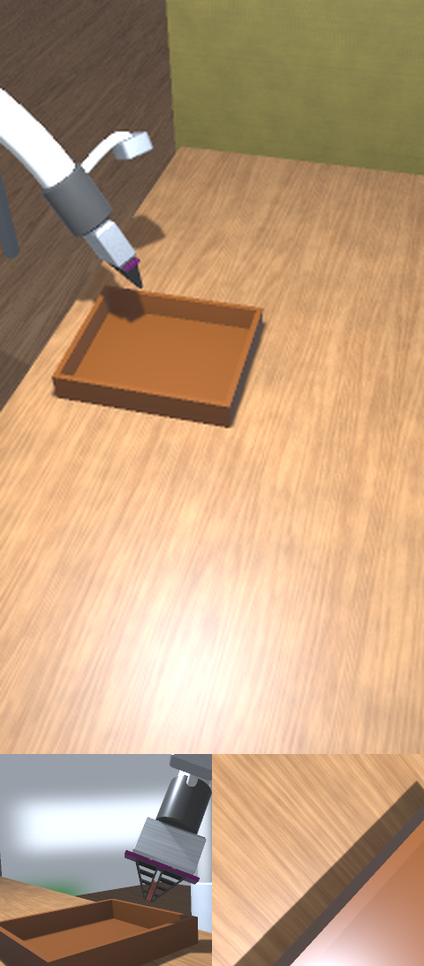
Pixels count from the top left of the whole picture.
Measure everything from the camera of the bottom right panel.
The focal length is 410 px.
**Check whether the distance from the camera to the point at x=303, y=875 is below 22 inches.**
yes

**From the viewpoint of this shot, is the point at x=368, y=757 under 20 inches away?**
yes

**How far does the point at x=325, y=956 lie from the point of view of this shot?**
Depth: 9.4 inches.

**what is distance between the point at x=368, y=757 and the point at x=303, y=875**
Close to 3.7 inches.

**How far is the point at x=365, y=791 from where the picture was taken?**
I'd say 10.8 inches.

